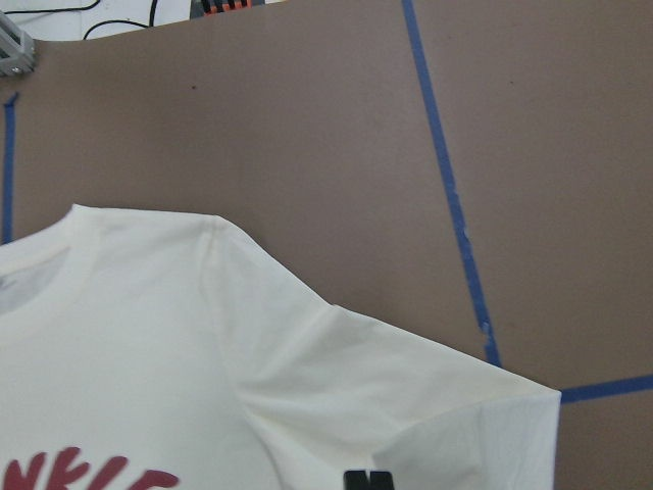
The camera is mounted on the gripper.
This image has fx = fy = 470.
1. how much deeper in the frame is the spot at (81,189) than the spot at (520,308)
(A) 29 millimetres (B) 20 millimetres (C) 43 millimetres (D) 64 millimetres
D
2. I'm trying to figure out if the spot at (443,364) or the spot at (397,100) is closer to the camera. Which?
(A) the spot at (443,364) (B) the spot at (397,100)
A
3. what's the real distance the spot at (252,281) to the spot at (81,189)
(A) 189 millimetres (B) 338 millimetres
A
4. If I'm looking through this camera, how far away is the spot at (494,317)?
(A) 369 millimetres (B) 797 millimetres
A
